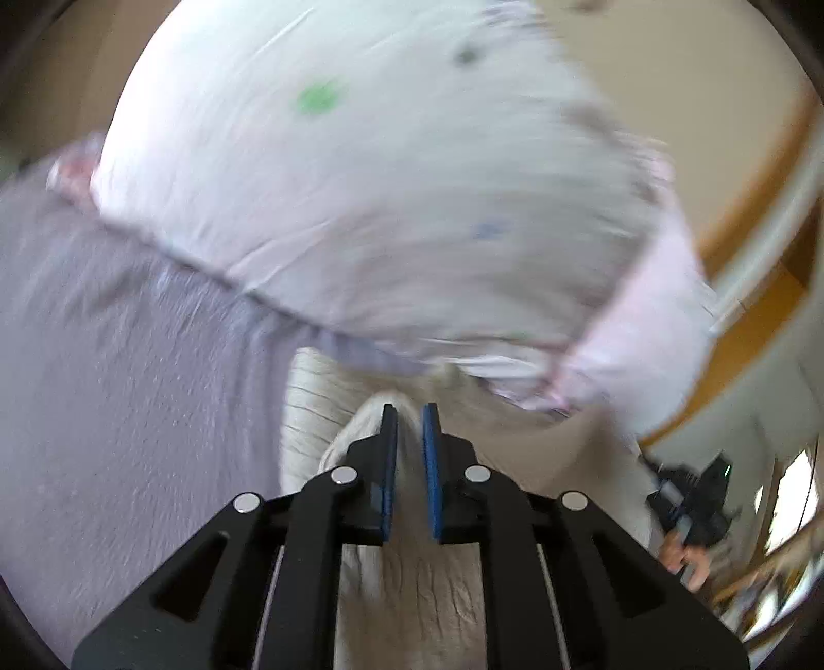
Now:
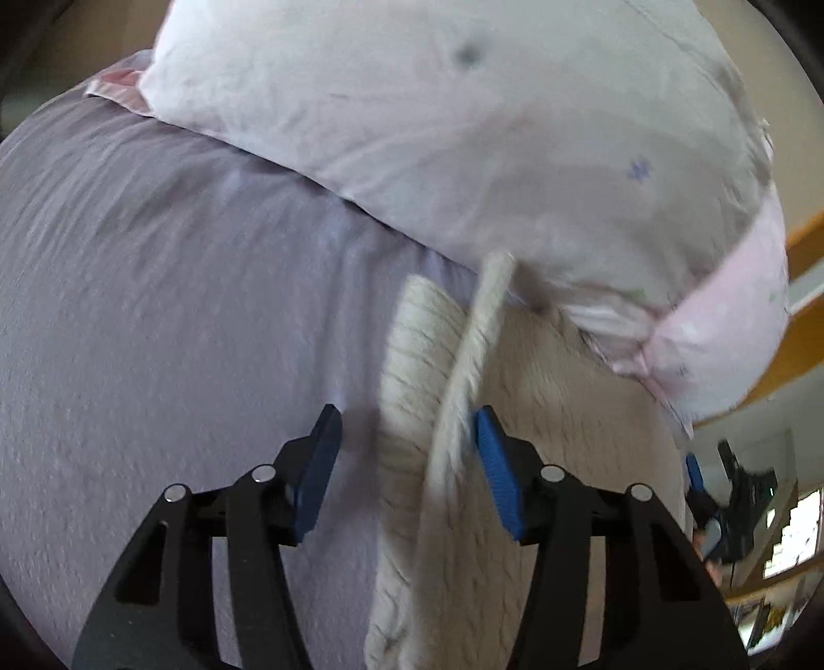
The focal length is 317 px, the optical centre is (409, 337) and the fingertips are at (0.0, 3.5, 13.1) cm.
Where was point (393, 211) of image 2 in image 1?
[284, 299]
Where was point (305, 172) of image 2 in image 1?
[217, 272]
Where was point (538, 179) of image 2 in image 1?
[392, 257]
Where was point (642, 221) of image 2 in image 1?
[504, 274]
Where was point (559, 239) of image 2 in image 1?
[425, 304]
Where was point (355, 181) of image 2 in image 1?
[252, 278]
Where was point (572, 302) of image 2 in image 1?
[457, 354]
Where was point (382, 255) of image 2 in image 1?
[281, 335]
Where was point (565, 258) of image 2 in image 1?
[435, 318]
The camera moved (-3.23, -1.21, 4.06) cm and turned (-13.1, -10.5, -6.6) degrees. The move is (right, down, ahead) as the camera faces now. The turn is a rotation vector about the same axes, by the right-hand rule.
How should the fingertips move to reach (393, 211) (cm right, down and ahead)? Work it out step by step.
In image 1: (284, 299)
Lens distortion: too large to triangulate
Estimated depth ≈ 16.3 cm
Right of the camera ≈ -0.9 cm
Down from the camera ≈ -6.8 cm
From the fingertips = (right, down, depth) − fingertips = (-0.9, -6.8, 16.3) − (0.0, 3.5, 13.1) = (-0.9, -10.3, 3.2) cm
Between the fingers? no
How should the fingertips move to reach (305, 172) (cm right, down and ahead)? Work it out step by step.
In image 1: (217, 272)
Lens distortion: too large to triangulate
Estimated depth ≈ 14.7 cm
Right of the camera ≈ -5.6 cm
Down from the camera ≈ -8.8 cm
From the fingertips = (right, down, depth) − fingertips = (-5.6, -8.8, 14.7) − (0.0, 3.5, 13.1) = (-5.6, -12.3, 1.6) cm
Between the fingers? no
